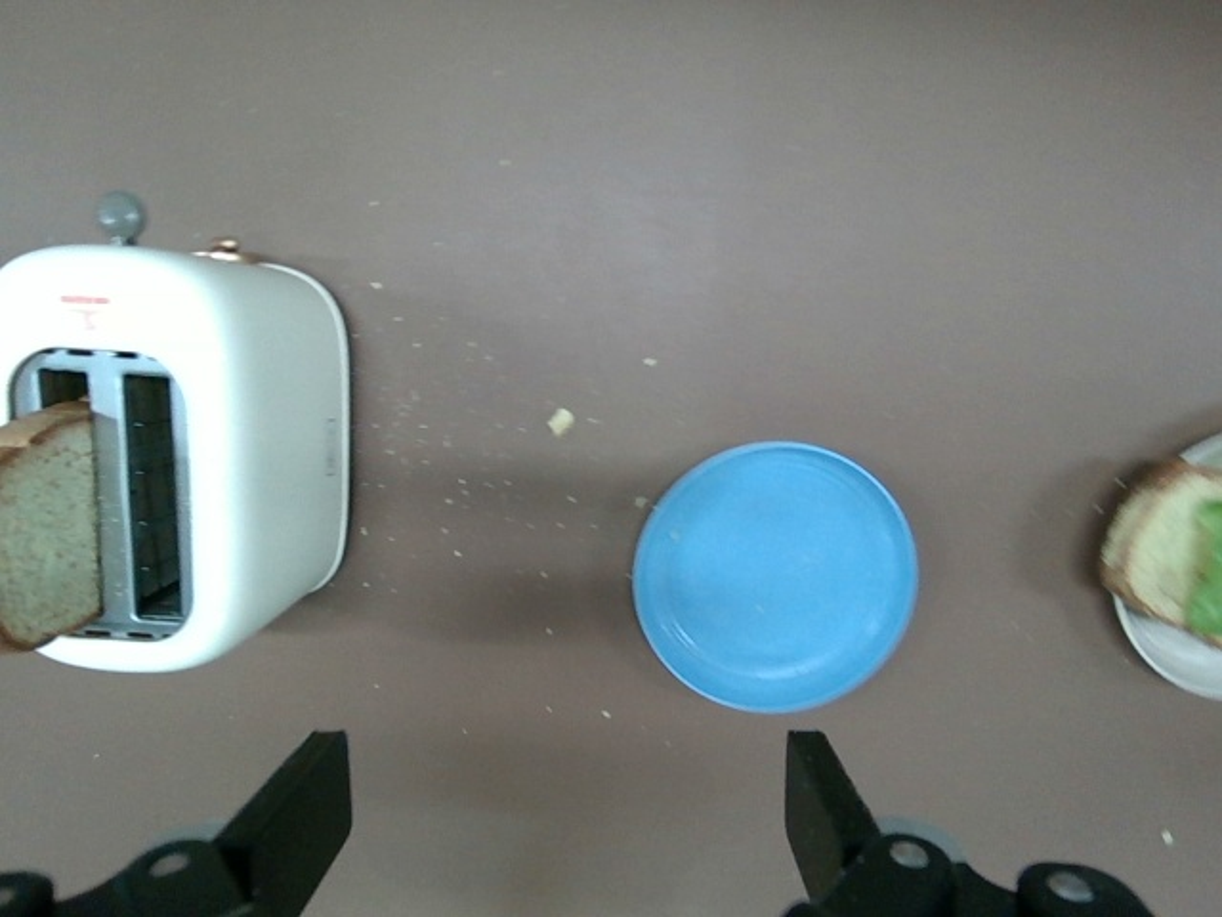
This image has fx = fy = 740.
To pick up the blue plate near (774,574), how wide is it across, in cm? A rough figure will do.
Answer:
approximately 20 centimetres
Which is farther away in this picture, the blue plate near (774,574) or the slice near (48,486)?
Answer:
the blue plate
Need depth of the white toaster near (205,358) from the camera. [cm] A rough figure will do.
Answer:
approximately 36 centimetres
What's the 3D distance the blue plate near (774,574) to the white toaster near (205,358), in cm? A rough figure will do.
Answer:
approximately 39 centimetres
